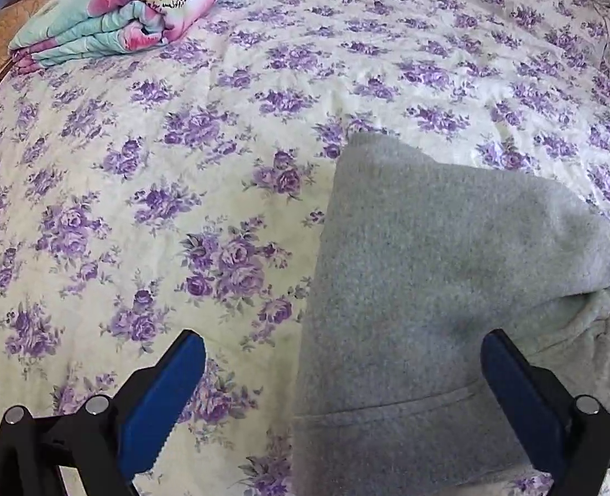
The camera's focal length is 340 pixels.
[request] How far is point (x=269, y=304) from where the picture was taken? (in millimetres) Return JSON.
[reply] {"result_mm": 218}
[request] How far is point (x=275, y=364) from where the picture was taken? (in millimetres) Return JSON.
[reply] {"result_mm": 198}
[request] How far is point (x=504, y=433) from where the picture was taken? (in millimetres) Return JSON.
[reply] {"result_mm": 111}
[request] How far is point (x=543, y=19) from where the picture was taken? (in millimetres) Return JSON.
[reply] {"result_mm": 392}
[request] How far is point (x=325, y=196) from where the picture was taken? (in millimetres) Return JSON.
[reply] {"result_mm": 264}
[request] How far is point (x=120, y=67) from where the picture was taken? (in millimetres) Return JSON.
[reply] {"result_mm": 364}
